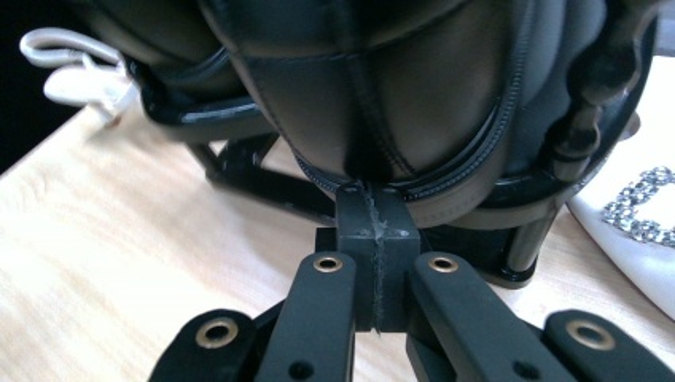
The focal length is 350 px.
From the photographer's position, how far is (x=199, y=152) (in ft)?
0.96

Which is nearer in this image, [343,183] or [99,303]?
[343,183]

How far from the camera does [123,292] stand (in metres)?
0.28

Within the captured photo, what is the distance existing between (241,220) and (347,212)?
0.708ft

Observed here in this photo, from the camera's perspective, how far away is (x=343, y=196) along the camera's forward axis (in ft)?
0.33

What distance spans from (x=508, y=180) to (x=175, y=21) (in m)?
0.16

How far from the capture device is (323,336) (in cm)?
5.3

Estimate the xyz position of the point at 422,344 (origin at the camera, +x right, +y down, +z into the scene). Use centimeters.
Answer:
(1.8, 3.2, 7.2)

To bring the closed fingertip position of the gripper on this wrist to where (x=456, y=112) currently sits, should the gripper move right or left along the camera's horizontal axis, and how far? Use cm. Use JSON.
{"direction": "right", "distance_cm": 2.0}

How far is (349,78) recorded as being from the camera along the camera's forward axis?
0.07m

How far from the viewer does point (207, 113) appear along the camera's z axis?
0.669 feet

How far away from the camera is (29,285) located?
0.990ft

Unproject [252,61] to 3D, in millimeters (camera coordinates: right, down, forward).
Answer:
(-19, -29, 79)

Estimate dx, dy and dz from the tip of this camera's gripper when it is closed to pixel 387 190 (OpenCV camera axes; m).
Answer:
(0.006, -0.007, -0.008)

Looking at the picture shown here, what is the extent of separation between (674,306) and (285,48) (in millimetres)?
222

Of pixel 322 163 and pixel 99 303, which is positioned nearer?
pixel 322 163

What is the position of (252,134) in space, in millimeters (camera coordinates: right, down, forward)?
(-51, -34, 208)

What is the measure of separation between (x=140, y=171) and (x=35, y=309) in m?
0.15

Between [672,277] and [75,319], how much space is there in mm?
388

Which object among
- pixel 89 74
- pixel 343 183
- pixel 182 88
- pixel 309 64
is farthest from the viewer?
pixel 89 74

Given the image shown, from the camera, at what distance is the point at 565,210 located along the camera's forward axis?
0.750 feet

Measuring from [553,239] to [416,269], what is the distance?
0.19 meters

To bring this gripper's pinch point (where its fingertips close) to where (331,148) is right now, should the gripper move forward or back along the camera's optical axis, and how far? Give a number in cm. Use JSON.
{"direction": "back", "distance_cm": 1.7}

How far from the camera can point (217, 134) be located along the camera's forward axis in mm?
211

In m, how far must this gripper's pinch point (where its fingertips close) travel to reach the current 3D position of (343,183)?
0.01

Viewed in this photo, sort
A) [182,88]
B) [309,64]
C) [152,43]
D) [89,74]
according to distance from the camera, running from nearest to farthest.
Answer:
[309,64] < [152,43] < [182,88] < [89,74]

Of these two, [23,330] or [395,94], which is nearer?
[395,94]
